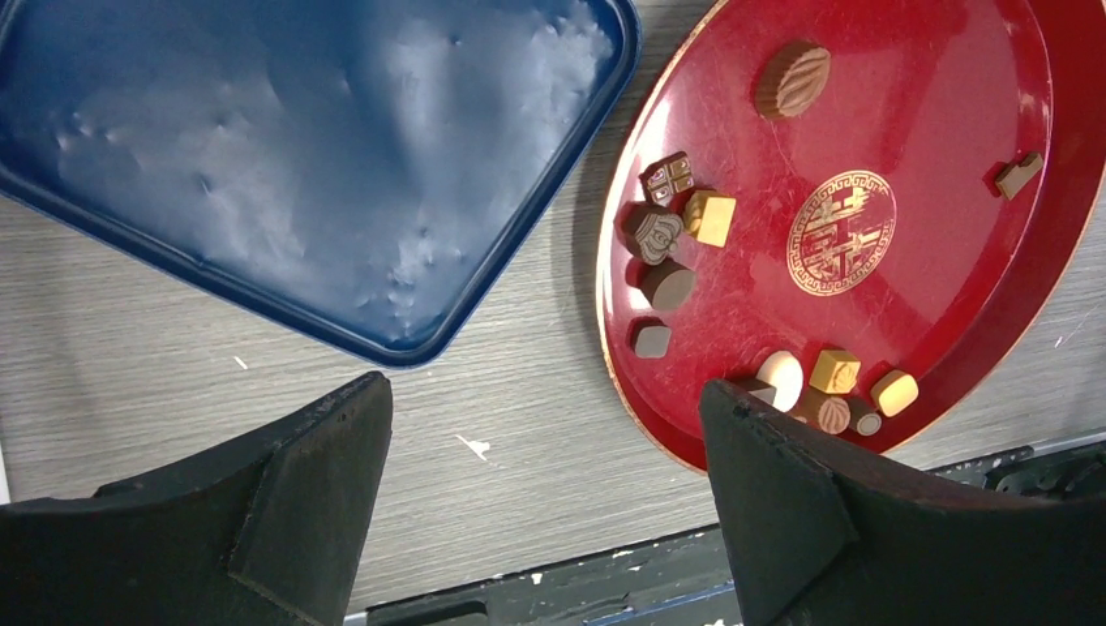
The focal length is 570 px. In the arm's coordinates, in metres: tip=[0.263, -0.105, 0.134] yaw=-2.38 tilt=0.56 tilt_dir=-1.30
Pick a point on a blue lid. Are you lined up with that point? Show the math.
Blue lid: at (316, 149)
Going straight down, the gripper lands at: (470, 260)
Error right in the picture ~ -0.058 m
Error up in the picture ~ 0.050 m
Picture right, in the arm's axes = (cos(yaw), sin(yaw)) = (cos(-2.38), sin(-2.38)) = (-0.724, -0.690)
Picture up, in the arm's axes = (-sin(yaw), cos(yaw)) = (0.690, -0.724)
Move = error right * picture right + error up * picture up = -0.058 * (-0.724, -0.690) + 0.050 * (0.690, -0.724) = (0.076, 0.004) m
Target = tip + move = (0.263, -0.105) + (0.076, 0.004) = (0.339, -0.101) m
Distance to move = sqrt(0.076**2 + 0.004**2) = 0.076 m
Lined up (within 0.02 m)? 0.076 >= 0.02, so no
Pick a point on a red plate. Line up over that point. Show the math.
Red plate: at (965, 88)
Going straight down, the gripper lands at: (470, 260)
Error right in the picture ~ 0.263 m
Error up in the picture ~ 0.075 m
Picture right, in the arm's axes = (cos(yaw), sin(yaw)) = (cos(-2.38), sin(-2.38)) = (-0.724, -0.690)
Picture up, in the arm's axes = (-sin(yaw), cos(yaw)) = (0.690, -0.724)
Move = error right * picture right + error up * picture up = 0.263 * (-0.724, -0.690) + 0.075 * (0.690, -0.724) = (-0.139, -0.236) m
Target = tip + move = (0.263, -0.105) + (-0.139, -0.236) = (0.124, -0.341) m
Distance to move = sqrt((-0.139)**2 + (-0.236)**2) = 0.274 m
Lined up to begin with (within 0.02 m)? 0.274 >= 0.02, so no
